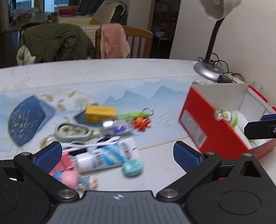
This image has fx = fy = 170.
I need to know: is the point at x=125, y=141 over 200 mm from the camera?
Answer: yep
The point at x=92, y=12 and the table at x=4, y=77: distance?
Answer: 2882 mm
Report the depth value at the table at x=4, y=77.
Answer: 487 mm
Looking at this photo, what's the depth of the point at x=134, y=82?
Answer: 591 mm
